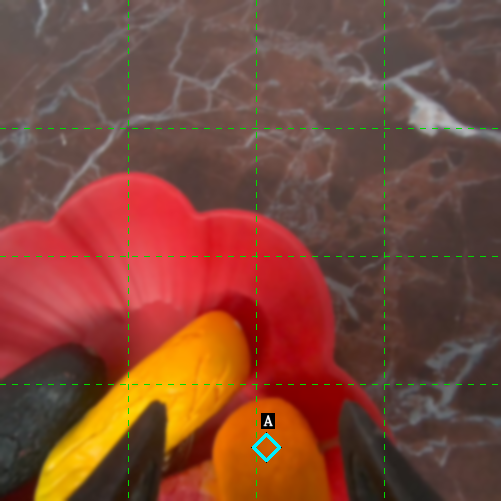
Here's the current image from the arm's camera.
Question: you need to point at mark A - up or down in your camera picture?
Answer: The gripper should go down.

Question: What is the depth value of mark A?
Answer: It's about 0.106 metres away.

